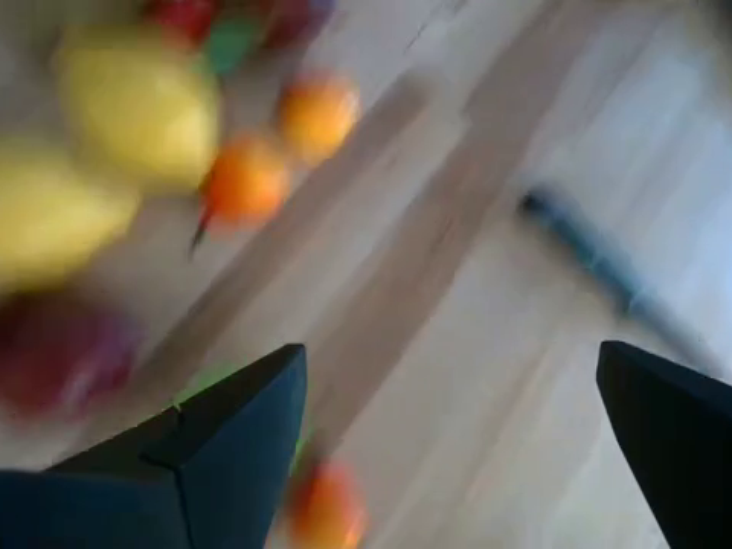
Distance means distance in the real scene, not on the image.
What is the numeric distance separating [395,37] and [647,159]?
0.18 metres

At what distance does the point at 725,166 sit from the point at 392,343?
10.84 inches

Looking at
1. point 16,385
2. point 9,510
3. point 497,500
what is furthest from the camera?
point 497,500

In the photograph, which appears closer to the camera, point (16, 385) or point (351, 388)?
point (16, 385)

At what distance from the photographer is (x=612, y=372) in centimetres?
9.5

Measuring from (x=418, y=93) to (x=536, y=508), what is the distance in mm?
230

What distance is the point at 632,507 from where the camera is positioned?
0.952 ft

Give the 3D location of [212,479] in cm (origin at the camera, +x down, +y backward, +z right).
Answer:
(2.7, -6.8, -2.0)

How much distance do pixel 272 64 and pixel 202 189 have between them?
6.3 centimetres

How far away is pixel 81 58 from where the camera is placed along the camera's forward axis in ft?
0.53

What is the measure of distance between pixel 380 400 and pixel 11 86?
0.19m

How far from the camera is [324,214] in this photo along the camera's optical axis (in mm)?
222

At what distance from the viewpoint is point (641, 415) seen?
85 mm

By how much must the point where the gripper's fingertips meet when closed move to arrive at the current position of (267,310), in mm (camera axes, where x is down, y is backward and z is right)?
(-4, -107, -63)

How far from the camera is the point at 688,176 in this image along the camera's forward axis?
0.31m

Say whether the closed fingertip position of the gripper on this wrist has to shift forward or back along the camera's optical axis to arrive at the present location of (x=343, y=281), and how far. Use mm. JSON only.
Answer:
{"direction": "forward", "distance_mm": 118}

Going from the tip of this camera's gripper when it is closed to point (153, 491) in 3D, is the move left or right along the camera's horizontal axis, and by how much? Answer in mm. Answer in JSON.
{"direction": "left", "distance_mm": 45}

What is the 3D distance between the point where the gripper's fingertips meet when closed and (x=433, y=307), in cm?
13.5

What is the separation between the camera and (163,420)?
7.2cm

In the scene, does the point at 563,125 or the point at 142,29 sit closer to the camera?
the point at 142,29

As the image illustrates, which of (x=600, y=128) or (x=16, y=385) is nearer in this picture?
(x=16, y=385)

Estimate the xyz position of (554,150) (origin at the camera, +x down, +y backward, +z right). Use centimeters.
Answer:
(-7.0, -26.7, 10.6)

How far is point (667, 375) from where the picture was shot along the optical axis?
0.08 meters

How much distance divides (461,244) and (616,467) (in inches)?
6.83

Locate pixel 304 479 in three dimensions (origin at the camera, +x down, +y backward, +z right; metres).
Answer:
(0.088, -0.213, -0.026)

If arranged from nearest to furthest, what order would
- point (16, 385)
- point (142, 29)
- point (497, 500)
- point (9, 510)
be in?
point (9, 510) < point (16, 385) < point (142, 29) < point (497, 500)

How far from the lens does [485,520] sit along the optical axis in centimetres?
25.3
